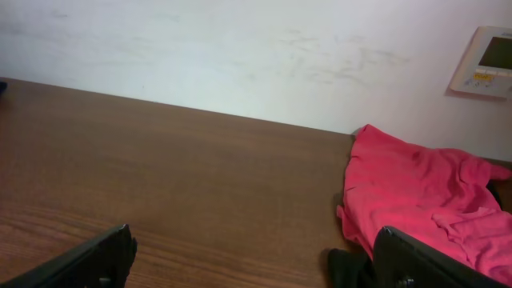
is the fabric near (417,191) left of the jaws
no
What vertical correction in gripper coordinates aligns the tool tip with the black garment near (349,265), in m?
down: 0.156m
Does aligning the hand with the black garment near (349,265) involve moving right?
yes
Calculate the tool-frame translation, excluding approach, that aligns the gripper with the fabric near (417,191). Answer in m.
right: 0.262m, down: 0.173m
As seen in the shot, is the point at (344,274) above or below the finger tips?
below
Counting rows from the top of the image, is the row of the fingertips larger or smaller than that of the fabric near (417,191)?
larger
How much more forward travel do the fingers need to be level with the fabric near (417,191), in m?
0.276m
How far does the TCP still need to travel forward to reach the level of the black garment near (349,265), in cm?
12.1cm
